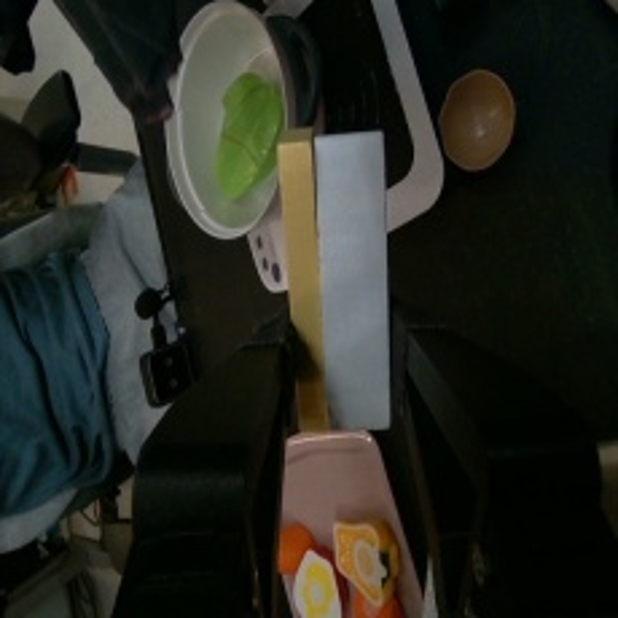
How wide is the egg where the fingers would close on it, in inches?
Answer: 1.7 inches.
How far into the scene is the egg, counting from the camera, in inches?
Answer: 10.1 inches.
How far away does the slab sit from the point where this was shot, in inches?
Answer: 4.8 inches.
